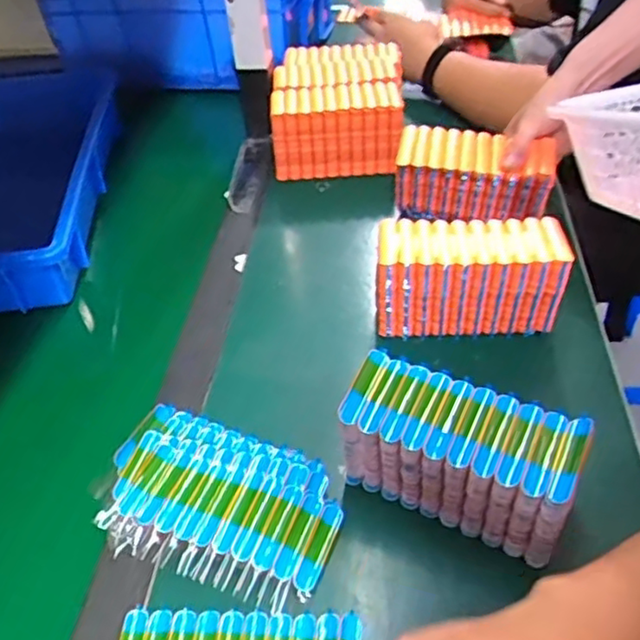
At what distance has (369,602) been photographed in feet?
1.403

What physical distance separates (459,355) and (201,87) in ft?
2.151

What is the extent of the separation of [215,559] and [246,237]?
38.8 centimetres

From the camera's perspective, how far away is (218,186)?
35.61 inches

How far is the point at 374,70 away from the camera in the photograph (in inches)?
35.34

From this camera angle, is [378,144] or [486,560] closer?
[486,560]

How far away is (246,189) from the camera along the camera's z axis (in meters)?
0.815

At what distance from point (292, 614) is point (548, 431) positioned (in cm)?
20.2

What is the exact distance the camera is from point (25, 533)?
73.7 cm

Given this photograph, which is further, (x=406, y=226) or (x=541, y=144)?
(x=541, y=144)

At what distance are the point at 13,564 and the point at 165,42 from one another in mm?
750

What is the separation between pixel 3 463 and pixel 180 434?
0.328 metres

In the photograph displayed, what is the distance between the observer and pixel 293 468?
1.599ft

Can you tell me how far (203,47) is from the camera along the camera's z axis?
3.245 feet

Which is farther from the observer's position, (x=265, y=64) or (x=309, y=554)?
(x=265, y=64)

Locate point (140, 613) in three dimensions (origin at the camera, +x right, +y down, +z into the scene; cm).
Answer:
(-11.7, 19.1, 42.7)

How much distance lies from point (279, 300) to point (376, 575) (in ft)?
0.981

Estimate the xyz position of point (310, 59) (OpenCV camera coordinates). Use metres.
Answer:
(-0.012, -0.353, 0.888)

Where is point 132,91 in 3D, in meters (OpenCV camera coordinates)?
(-0.302, -0.369, 1.059)

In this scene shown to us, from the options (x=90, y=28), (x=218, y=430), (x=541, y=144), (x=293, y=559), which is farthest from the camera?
(x=90, y=28)

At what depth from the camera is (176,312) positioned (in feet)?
2.679

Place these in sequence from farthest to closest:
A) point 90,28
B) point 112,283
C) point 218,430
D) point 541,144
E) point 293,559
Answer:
point 90,28 → point 112,283 → point 541,144 → point 218,430 → point 293,559

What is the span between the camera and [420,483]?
44.8 cm
